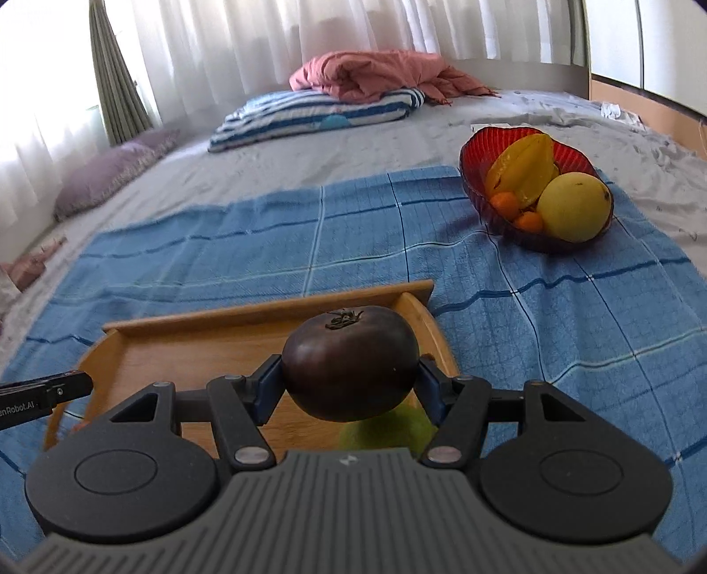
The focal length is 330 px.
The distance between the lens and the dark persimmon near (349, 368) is 11.5cm.
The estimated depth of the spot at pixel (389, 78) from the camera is 87.2cm.
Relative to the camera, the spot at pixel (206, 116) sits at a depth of 140.2cm.
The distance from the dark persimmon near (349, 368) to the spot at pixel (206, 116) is 170.8cm.
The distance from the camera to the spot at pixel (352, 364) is 11.6cm.
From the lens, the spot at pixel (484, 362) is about 23.5cm away.
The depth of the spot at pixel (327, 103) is 90.9cm.
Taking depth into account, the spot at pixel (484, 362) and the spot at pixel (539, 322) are 6.6cm apart.
